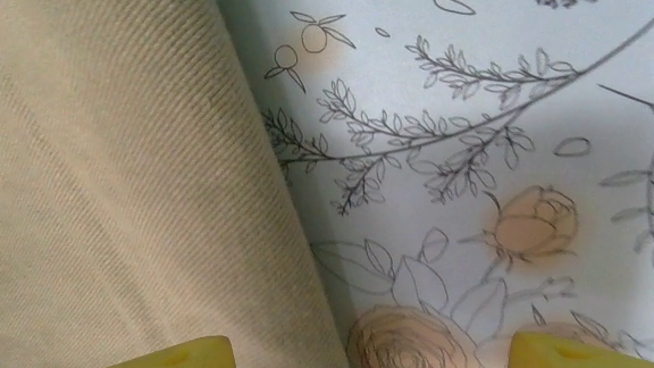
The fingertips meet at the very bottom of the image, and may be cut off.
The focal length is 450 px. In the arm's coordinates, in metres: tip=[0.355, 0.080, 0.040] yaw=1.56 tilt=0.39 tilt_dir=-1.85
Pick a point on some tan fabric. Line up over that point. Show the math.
Tan fabric: at (152, 235)
Spot straight below the gripper: (410, 284)
Gap right in the picture ≈ -0.064 m
Gap up in the picture ≈ 0.014 m
Picture right, in the arm's axes = (cos(yaw), sin(yaw)) = (cos(1.56), sin(1.56)) = (0.011, 1.000)
Picture up, in the arm's axes = (-sin(yaw), cos(yaw)) = (-1.000, 0.011)
Move = gap right * picture right + gap up * picture up = -0.064 * (0.011, 1.000) + 0.014 * (-1.000, 0.011) = (-0.015, -0.064) m
Goal = tip + move = (0.355, 0.080) + (-0.015, -0.064) = (0.340, 0.016) m
Distance to move = sqrt((-0.015)^2 + (-0.064)^2) = 0.066 m
Lined up before moving (within 0.02 m)? 0.066 >= 0.02, so no
